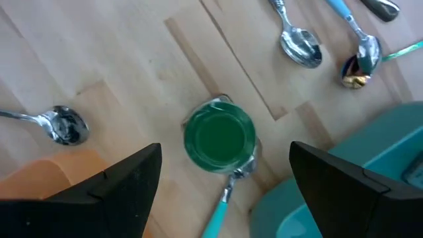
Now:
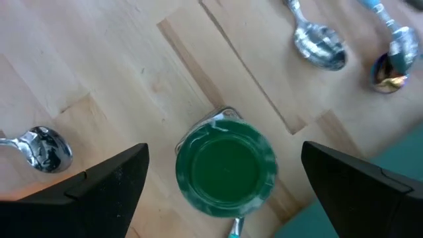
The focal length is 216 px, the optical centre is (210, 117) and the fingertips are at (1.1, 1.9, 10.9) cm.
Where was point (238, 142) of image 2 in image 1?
[231, 117]
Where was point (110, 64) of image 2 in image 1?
[122, 54]
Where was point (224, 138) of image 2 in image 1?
[221, 115]
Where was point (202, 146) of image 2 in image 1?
[205, 120]
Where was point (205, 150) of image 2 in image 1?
[207, 123]
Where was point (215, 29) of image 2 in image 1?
[214, 28]
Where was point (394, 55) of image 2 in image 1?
[362, 58]
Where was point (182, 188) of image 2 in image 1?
[189, 151]
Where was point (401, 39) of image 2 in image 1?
[367, 45]
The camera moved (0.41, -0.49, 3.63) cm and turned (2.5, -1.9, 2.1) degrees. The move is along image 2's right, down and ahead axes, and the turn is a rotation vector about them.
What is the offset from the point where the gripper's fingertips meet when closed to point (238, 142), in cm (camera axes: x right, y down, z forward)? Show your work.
Match in image 1: (231, 117)
Lens distortion: small
Corrected for the turn = (231, 117) rotated by (-2.5, 1.9, -2.1) degrees = (238, 126)
Parallax in y = 126 - 142 = -16 px
Pixels from centre = 126 - 117 = 9 px
Depth = (focal length × move down - pixels from centre × move ahead) / parallax = (216 × (-0.49) - 9 × 3.63) / (-16) = (-105.84 - 32.67) / (-16) = -138.51 / (-16) = 8.7 cm
Right of the camera = (x - centre x) × depth / focal length = (238 - 210) × 8.7 / 216 = 1.1 cm
Down from the camera = (y - centre y) × depth / focal length = (142 - 117) × 8.7 / 216 = 1.0 cm
From the fingertips = (right, down, depth) - fingertips = (1.1, 1.0, 8.7) - (1.1, 1.9, 10.9) = (0.0, -0.9, -2.2) cm
Between the fingers? maybe
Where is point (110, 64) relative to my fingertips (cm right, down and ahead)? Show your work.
Match in image 1: (122, 54)
Lens distortion: small
Corrected for the turn = (122, 54) rotated by (-2.5, 1.9, -2.1) degrees = (129, 68)
Parallax in x = 129 - 110 = 19 px
Pixels from centre = 129 - 210 = -81 px
Depth = (focal length × move right - pixels from centre × move ahead) / parallax = (216 × 0.41 - (-81) × 3.63) / 19 = (88.56 - (-294.03)) / 19 = 382.59 / 19 = 20.1 cm
Right of the camera = (x - centre x) × depth / focal length = (110 - 210) × 20.1 / 216 = -9.3 cm
Down from the camera = (y - centre y) × depth / focal length = (64 - 117) × 20.1 / 216 = -4.9 cm
From the fingertips = (right, down, depth) - fingertips = (-9.3, -4.9, 20.1) - (1.1, 1.9, 10.9) = (-10.4, -6.8, 9.2) cm
Between the fingers? no
